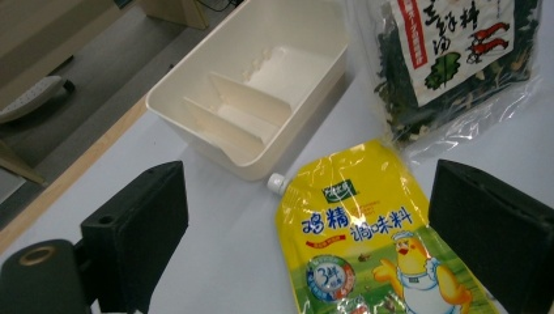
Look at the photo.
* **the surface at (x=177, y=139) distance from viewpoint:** 39.4 centimeters
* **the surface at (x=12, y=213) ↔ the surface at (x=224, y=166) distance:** 136.3 centimeters
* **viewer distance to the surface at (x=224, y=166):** 34.1 centimeters
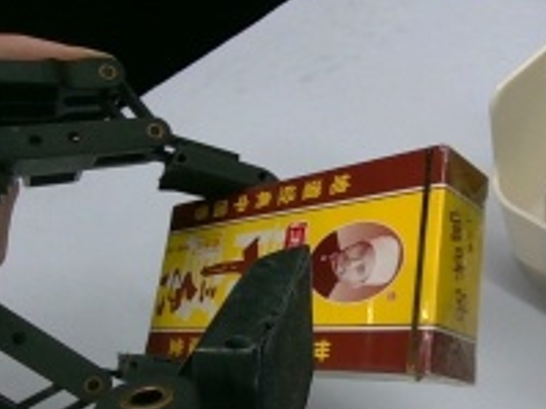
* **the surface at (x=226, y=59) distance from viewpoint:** 54.8 centimeters
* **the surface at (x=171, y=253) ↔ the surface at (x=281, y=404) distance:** 15.4 centimeters
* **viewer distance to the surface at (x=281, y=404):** 7.6 centimeters
